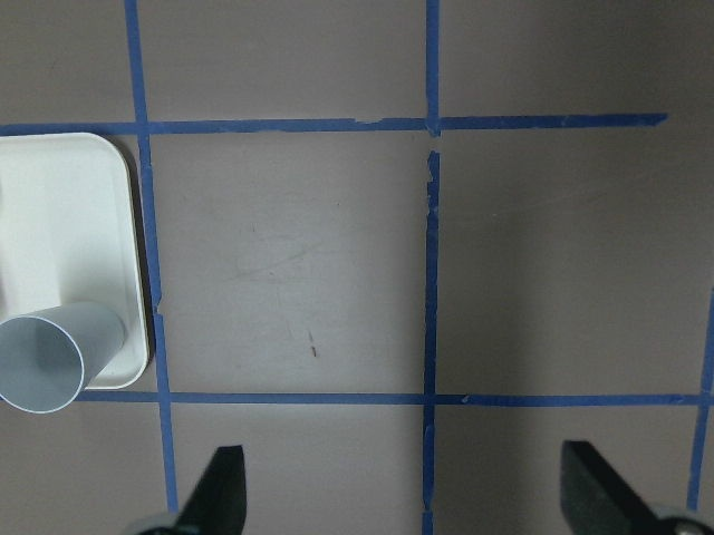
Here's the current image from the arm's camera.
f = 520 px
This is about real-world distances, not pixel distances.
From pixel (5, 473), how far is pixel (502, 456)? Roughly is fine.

Approximately 47 centimetres

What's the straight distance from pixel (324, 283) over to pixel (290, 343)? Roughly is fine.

Approximately 6 centimetres

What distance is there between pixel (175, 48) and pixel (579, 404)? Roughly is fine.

Approximately 46 centimetres

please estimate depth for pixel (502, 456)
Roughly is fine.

Approximately 47 centimetres

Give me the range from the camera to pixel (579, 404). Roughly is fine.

Approximately 46 centimetres

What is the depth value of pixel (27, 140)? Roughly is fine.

Approximately 43 centimetres

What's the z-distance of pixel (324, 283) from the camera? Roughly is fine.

Approximately 45 centimetres

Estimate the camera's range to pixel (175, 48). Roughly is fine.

Approximately 41 centimetres

